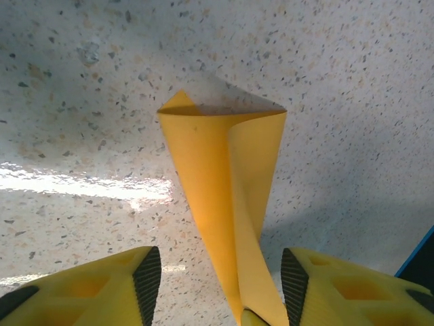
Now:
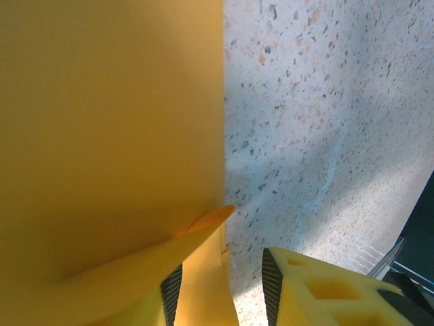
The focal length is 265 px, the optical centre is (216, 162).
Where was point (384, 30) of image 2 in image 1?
[376, 136]
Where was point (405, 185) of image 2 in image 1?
[389, 243]
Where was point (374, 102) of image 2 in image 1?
[365, 173]
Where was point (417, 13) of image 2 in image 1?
[400, 129]
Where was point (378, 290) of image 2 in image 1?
on the gripper
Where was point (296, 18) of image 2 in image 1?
[326, 127]
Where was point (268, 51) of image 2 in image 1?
[310, 139]
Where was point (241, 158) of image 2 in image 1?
[284, 183]
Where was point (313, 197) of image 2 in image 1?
[314, 221]
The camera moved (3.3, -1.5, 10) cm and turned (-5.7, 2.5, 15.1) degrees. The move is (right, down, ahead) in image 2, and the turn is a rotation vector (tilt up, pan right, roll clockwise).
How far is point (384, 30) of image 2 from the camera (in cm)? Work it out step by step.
Same point in image 1: (376, 136)
Lens distortion: small
With the camera's turn undone = (376, 136) rotated by (5.7, -2.5, -15.1) degrees = (348, 71)
Parallax in y = 71 - 30 = 41 px
Pixels from centre = 71 - 162 = -91 px
Depth = (focal length × move down - pixels from centre × move ahead) / parallax = (265 × (-1.5) - (-91) × 10) / 41 = (-397.5 - (-910)) / 41 = 512.5 / 41 = 12.5 cm
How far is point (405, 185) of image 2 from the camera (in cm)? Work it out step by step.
Same point in image 1: (389, 243)
Lens distortion: small
With the camera's turn undone = (389, 243) rotated by (5.7, -2.5, -15.1) degrees = (381, 170)
Parallax in x = 381 - 405 = -24 px
Pixels from centre = 381 - 216 = 165 px
Depth = (focal length × move right - pixels from centre × move ahead) / parallax = (265 × 3.3 - 165 × 10) / (-24) = (874.5 - 1650) / (-24) = -775.5 / (-24) = 32.3 cm
